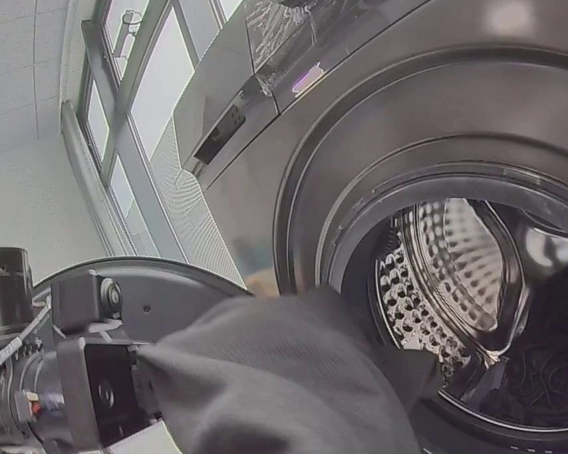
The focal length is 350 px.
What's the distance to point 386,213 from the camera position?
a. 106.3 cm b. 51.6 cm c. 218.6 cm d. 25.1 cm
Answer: d.
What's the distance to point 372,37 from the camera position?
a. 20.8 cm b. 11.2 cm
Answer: a.
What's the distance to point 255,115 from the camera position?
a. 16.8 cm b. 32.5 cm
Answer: b.
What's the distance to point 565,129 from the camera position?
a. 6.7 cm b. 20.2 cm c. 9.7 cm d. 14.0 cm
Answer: d.
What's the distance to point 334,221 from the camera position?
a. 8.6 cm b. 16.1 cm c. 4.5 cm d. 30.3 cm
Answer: d.
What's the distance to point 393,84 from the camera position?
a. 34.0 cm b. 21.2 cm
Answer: b.
